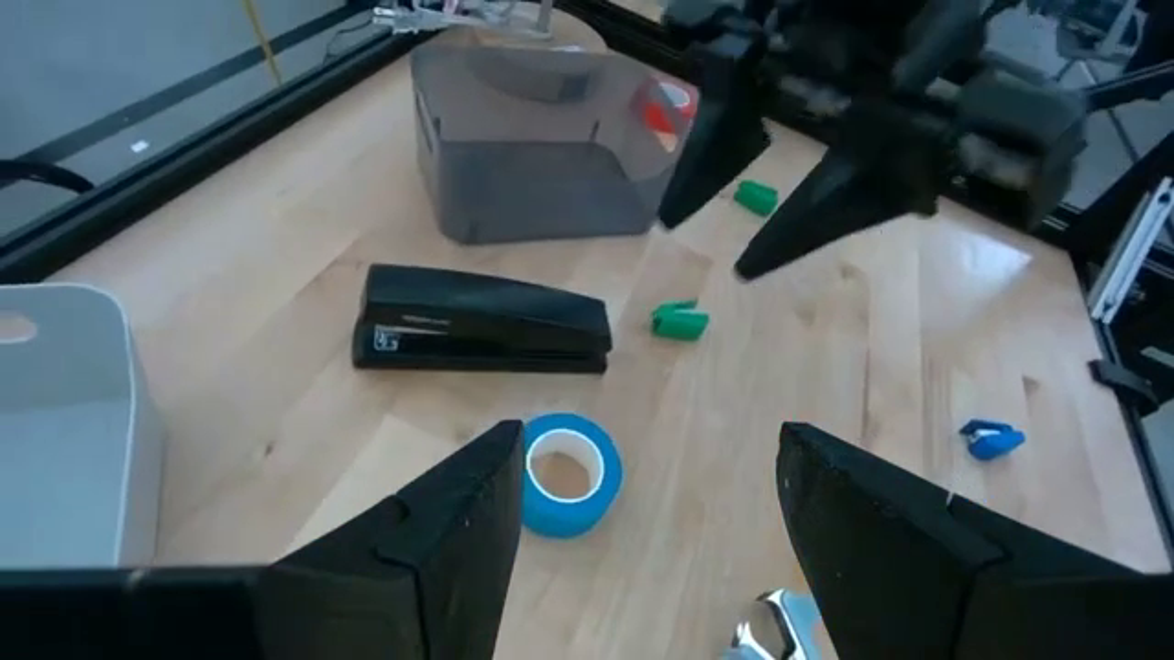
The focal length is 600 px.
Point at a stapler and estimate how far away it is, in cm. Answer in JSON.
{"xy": [481, 319], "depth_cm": 33.5}
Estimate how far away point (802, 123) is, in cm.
68.2
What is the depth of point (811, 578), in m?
0.093
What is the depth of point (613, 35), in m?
0.689
